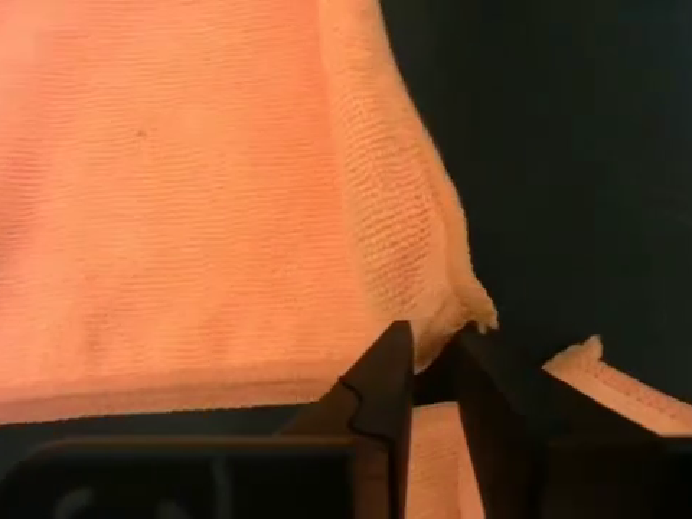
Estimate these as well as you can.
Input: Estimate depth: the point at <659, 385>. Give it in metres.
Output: The camera is 0.139 metres from the point at <659, 385>.
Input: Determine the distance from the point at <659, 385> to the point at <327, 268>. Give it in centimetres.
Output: 11.3 centimetres or so.
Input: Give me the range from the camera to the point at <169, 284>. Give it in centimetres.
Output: The depth is 15.6 centimetres.
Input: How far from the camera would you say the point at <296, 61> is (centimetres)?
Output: Maybe 16.7 centimetres.
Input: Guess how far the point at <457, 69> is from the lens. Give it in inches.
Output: Its depth is about 6.4 inches.
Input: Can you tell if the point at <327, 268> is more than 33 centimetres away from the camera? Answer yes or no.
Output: No.
